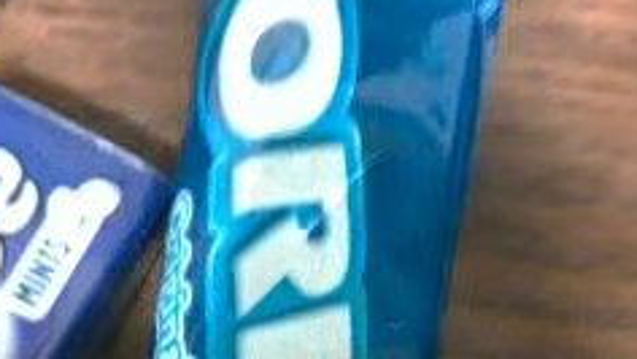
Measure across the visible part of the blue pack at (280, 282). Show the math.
True size ≈ 3.6 cm
Endpoints: (167, 266), (444, 306)
Size in pixels = sqrt((444 - 167)^2 + (306 - 266)^2) = 280 px
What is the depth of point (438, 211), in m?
0.115
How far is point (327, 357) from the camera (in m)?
0.105
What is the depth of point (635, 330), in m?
0.156
